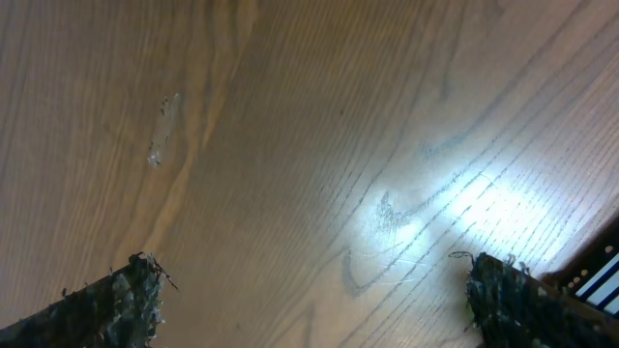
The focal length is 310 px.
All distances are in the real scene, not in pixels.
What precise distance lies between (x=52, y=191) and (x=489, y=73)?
1.509 feet

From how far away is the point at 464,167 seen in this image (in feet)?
0.962

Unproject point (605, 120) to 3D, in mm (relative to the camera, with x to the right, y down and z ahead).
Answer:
(258, -45, 268)

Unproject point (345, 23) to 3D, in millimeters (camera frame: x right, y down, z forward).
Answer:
(33, -125, 263)

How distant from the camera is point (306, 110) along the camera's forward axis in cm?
29.0

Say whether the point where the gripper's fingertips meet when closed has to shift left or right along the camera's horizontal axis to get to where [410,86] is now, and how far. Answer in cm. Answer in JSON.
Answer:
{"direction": "right", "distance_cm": 9.1}

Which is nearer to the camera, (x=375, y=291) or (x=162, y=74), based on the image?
(x=162, y=74)

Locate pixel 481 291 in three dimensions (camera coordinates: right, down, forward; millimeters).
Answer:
(50, 34, 89)

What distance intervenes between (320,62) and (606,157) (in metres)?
0.269

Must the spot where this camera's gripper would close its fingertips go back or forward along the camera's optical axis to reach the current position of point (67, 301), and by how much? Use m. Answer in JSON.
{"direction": "back", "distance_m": 0.029}

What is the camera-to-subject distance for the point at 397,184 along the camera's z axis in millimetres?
305

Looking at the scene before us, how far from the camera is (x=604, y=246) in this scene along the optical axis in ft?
1.000

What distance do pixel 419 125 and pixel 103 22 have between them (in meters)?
0.301

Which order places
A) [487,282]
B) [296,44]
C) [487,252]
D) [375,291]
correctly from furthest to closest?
[375,291]
[487,252]
[296,44]
[487,282]

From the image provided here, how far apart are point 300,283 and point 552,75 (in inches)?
12.29

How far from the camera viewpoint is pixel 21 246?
0.378 m

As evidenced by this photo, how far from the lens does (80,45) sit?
29.1cm

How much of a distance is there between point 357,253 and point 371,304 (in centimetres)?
6.9

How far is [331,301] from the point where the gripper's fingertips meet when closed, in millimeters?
288

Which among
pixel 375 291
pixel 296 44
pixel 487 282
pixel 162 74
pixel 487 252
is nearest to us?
pixel 487 282

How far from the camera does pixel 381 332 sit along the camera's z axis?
0.367 m

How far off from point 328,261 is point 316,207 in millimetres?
66

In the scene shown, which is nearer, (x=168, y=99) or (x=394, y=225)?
(x=168, y=99)

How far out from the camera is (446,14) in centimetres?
25.3

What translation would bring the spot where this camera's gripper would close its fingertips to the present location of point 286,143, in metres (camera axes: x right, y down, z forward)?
(-0.019, -0.063, 0.208)

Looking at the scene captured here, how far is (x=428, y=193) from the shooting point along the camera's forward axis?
30.5 centimetres
